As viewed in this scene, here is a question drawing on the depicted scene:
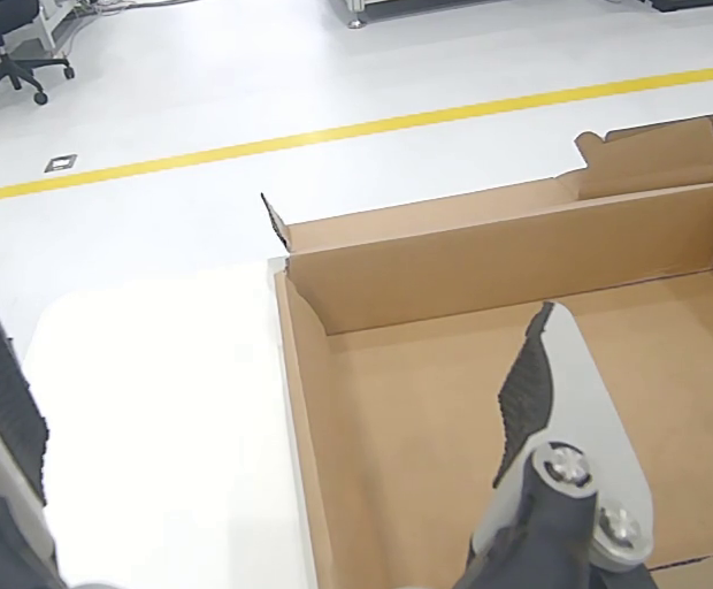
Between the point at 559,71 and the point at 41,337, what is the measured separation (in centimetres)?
242.7

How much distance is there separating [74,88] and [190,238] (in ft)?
5.392

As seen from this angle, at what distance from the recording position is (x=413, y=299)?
1.346 ft

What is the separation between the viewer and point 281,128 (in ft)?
7.127

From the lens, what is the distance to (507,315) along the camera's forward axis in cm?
41.8

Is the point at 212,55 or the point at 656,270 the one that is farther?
the point at 212,55

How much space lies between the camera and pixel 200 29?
308.2 centimetres

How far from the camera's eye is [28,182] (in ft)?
6.591

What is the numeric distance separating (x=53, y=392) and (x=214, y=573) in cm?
18.9

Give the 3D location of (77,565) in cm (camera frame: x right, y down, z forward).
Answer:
(-15.9, 15.8, 29.5)

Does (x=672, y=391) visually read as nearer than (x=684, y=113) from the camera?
Yes

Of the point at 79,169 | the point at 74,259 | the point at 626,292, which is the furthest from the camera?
the point at 79,169

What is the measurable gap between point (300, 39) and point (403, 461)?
2864 millimetres

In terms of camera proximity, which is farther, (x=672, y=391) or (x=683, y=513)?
(x=672, y=391)

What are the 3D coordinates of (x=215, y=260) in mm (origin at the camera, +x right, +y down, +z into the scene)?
(-419, -102, 1614)

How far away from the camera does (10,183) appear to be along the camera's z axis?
2.017 meters

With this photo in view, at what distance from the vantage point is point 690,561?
24.2 cm

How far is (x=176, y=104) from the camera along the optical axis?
95.04 inches

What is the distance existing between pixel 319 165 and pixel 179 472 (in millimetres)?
1714

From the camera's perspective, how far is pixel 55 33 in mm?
3140

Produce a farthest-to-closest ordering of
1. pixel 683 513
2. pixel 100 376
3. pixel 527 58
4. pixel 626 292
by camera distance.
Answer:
pixel 527 58
pixel 626 292
pixel 100 376
pixel 683 513

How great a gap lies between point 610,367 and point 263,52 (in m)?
2.758

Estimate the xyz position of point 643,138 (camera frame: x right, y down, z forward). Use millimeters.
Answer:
(242, -133, 506)
